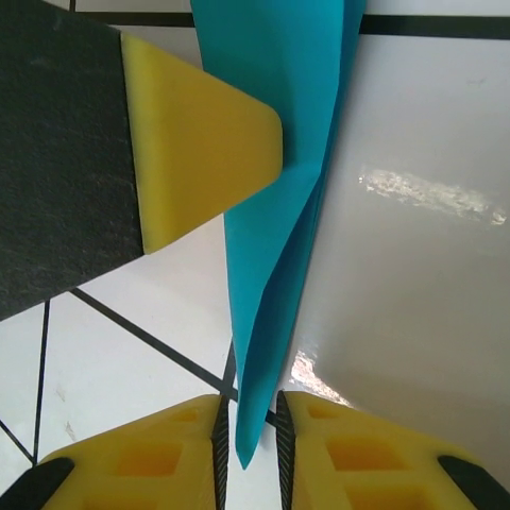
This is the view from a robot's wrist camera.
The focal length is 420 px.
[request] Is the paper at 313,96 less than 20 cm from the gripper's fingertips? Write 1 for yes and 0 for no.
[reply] 1
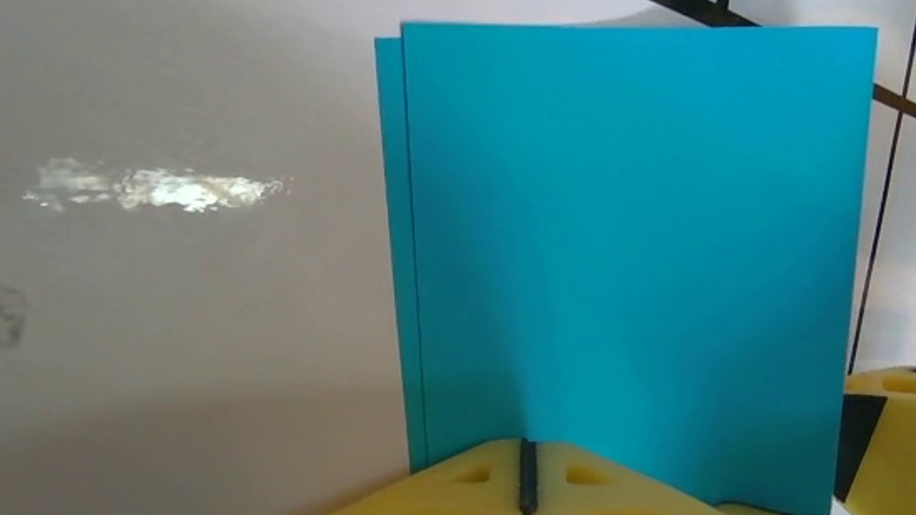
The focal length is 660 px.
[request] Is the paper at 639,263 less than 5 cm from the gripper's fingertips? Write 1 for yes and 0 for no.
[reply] 1
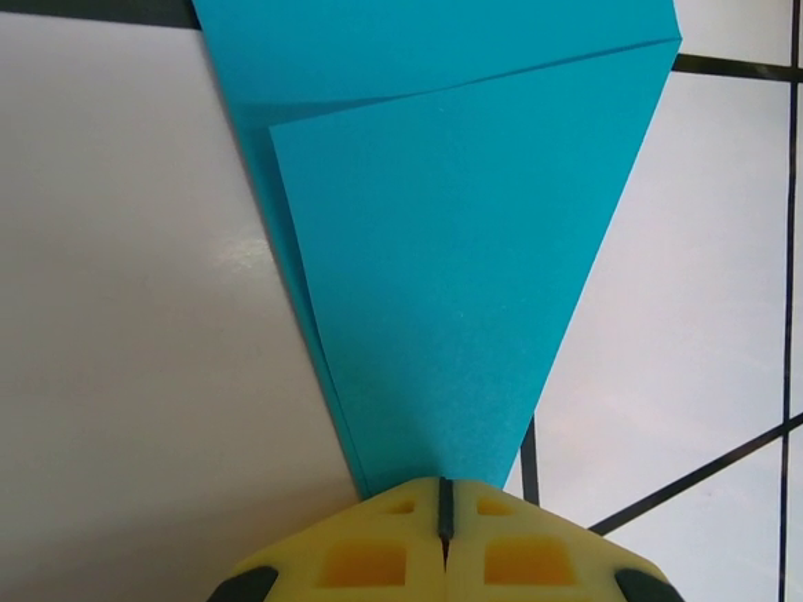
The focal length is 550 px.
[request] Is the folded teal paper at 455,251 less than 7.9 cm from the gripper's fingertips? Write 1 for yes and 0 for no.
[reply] 1
